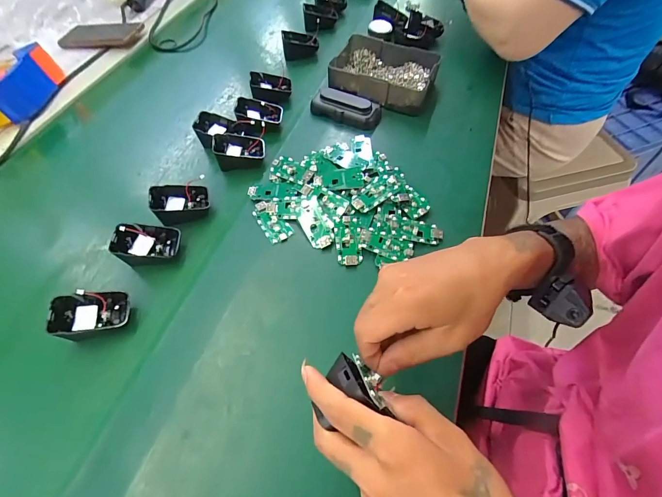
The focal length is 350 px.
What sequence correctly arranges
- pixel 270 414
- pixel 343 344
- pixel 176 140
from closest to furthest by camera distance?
pixel 270 414 < pixel 343 344 < pixel 176 140

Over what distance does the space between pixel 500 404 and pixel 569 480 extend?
0.131 meters

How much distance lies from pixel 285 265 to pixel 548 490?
1.166ft

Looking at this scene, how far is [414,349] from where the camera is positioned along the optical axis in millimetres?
249

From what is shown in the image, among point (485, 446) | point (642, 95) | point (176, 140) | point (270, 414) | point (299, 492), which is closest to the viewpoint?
point (299, 492)

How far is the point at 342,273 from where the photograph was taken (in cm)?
40.5

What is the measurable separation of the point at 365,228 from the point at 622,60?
598 mm

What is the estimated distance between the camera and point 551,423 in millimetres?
376

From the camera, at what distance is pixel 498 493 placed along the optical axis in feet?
0.644

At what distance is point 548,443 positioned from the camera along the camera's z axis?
0.374 m

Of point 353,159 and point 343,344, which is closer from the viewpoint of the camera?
point 343,344

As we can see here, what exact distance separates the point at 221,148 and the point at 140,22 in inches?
20.51

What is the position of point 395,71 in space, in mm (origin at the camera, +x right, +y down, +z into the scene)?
(110, -300, 595)

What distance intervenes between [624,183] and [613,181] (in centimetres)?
3.0

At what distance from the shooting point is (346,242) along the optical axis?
1.379 ft

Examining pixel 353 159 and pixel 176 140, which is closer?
pixel 353 159

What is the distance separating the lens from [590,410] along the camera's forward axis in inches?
13.92

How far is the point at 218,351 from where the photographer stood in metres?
0.352

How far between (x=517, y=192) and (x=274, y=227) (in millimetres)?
662

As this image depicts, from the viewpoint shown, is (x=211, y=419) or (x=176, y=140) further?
(x=176, y=140)

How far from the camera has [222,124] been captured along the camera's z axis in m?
0.534

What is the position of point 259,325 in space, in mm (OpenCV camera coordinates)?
(-74, 81, 367)

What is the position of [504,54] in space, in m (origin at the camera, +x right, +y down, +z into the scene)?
(0.298, -0.334, 0.604)
